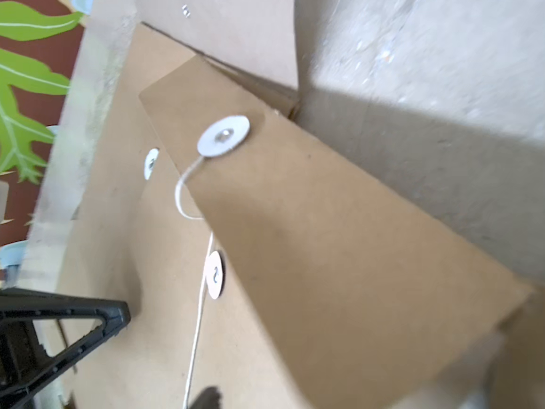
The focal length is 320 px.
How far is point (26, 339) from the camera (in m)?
0.202
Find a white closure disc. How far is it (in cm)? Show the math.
Location: (227, 131)
Opposite edges: (199, 152), (247, 118)
Span in pixels = √((247 − 199)² + (152 − 118)²) = 59 px
Actual span ≈ 2.4 cm
Distance = focal length × actual span ÷ span in pixels = 320 × 2.4 ÷ 59 = 13.0 cm
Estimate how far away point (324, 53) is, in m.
0.160
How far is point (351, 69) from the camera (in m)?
0.150
